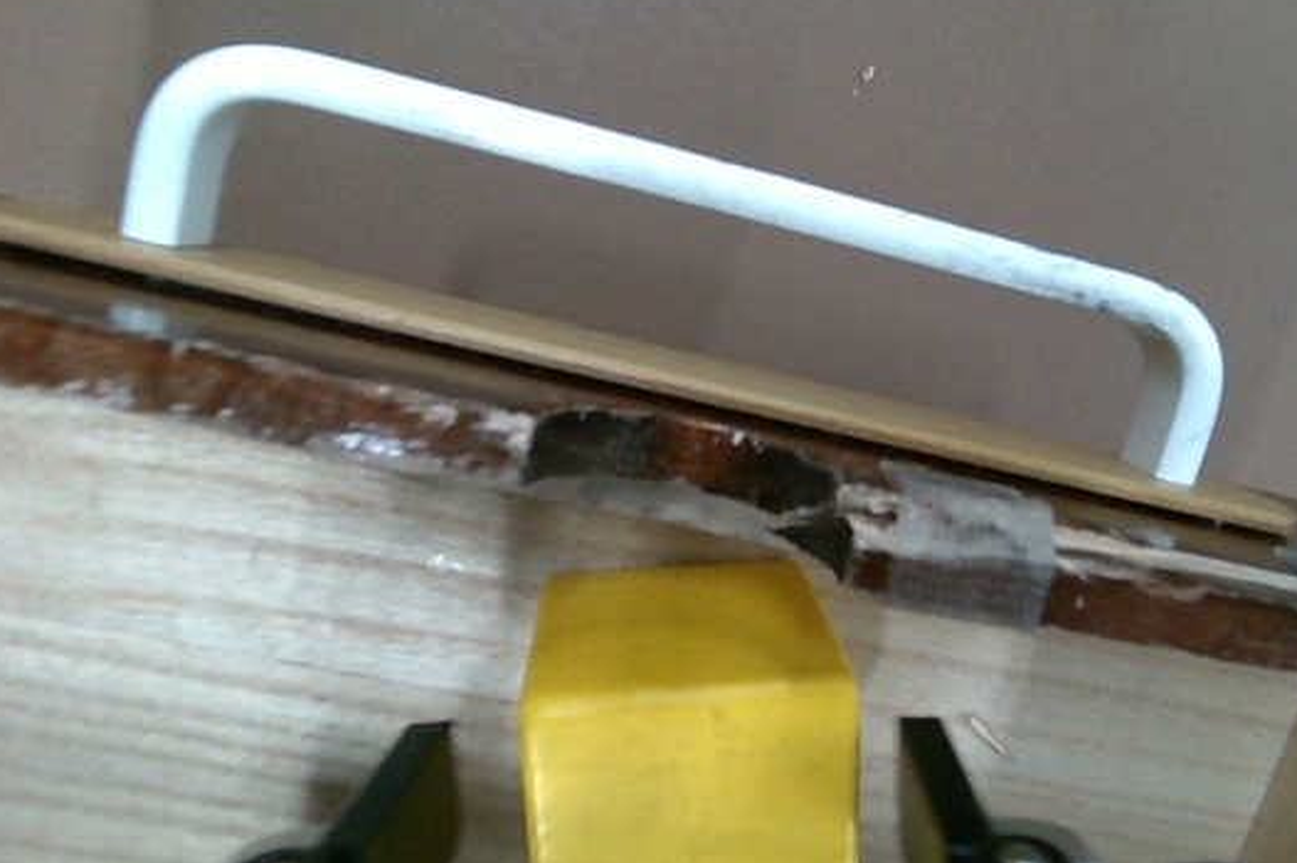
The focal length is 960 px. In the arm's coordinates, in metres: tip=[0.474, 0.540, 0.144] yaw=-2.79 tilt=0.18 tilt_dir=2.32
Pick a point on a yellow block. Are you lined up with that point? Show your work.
Yellow block: at (691, 770)
Spot straight below the gripper: (678, 753)
Gap right in the picture ~ 0.003 m
Gap up in the picture ~ 0.016 m
Picture right, in the arm's axes = (cos(yaw), sin(yaw)) = (cos(-2.79), sin(-2.79)) = (-0.939, -0.344)
Picture up, in the arm's axes = (-sin(yaw), cos(yaw)) = (0.344, -0.939)
Move = gap right * picture right + gap up * picture up = 0.003 * (-0.939, -0.344) + 0.016 * (0.344, -0.939) = (0.003, -0.016) m
Target = tip + move = (0.474, 0.540) + (0.003, -0.016) = (0.477, 0.524) m
Length of the move = sqrt(0.003**2 + (-0.016)**2) = 0.016 m
Lined up (within 0.02 m)? 0.016 < 0.02, so yes
